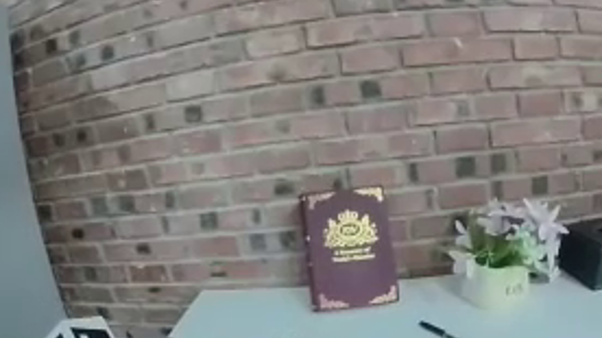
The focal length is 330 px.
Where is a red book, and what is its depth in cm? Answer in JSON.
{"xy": [350, 260], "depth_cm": 58.5}
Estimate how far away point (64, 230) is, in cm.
78.0
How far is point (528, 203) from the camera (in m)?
0.475
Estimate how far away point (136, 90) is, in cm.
68.2
